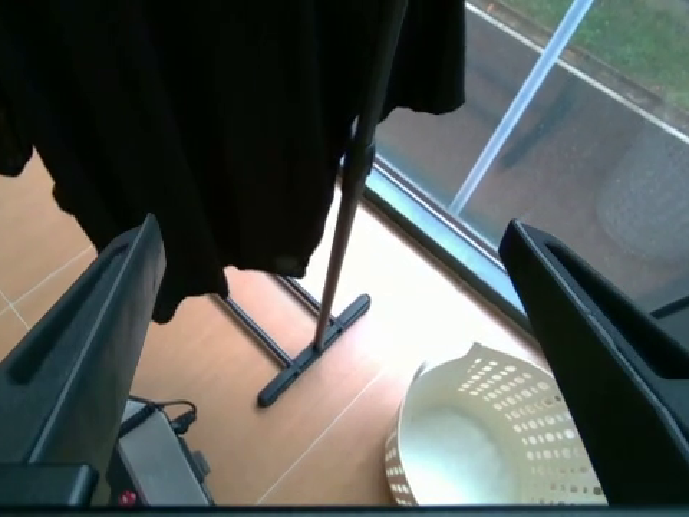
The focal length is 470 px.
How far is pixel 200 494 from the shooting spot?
82.7 centimetres

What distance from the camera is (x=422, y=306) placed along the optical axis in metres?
1.308

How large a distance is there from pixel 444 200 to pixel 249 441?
846 mm

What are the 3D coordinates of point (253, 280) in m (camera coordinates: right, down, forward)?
(-0.258, 0.063, 1.292)

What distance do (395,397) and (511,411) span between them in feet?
0.901

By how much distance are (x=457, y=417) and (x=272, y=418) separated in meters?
0.456

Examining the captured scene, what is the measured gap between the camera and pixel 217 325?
122.9 centimetres

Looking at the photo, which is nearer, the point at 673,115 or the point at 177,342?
the point at 673,115

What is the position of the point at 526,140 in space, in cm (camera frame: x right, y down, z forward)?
(39.1, -25.7, 104.6)

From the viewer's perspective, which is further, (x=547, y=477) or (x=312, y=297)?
(x=312, y=297)

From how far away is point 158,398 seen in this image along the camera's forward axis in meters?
1.139

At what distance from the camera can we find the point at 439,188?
135.7 cm

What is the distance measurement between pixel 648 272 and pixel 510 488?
0.565 meters

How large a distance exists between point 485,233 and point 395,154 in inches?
13.58

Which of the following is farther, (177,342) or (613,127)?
(177,342)

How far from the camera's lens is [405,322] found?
1286mm

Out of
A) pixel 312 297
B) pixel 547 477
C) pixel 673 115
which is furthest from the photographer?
pixel 312 297

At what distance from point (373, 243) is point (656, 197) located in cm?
67.9

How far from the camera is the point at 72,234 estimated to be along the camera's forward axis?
1.243 meters

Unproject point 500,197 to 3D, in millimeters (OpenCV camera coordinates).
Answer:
(393, -155, 1221)

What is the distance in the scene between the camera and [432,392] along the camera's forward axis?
1.112m

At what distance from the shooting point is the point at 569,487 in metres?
0.950

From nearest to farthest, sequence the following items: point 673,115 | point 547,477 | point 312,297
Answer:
point 673,115 < point 547,477 < point 312,297
